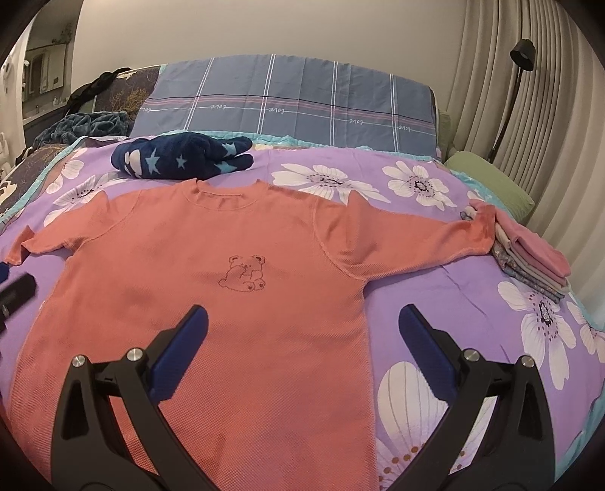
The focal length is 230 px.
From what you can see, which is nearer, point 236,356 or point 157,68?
point 236,356

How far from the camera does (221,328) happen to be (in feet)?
0.619

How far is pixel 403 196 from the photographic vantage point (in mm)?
552

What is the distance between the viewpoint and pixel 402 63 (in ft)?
3.283

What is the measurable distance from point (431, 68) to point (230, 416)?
1.738 meters

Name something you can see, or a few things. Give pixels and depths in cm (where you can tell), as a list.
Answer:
- green pillow (491,185): 73.9 cm
- dark blue star-patterned garment (181,156): 36.1 cm
- salmon-pink long-sleeved shirt (212,272): 23.9 cm
- blue plaid pillow (287,101): 88.5 cm
- purple flowered bedspread (472,313): 21.1 cm
- floor lamp (518,76)

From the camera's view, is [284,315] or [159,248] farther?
[159,248]

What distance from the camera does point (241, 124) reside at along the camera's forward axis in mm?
844

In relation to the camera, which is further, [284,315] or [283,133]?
[283,133]

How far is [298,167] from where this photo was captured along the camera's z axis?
0.513 metres

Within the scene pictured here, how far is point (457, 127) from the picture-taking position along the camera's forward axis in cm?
113.0

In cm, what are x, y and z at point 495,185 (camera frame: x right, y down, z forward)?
(82.6, -23.2, 72.5)

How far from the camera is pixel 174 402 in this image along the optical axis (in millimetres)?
125

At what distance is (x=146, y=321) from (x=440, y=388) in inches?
9.04

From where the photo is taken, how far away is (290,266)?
0.259m

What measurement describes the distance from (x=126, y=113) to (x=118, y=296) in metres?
1.156

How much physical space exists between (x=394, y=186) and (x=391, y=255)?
14.56 inches

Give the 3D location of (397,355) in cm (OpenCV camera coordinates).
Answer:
(8.7, 10.7, 18.3)
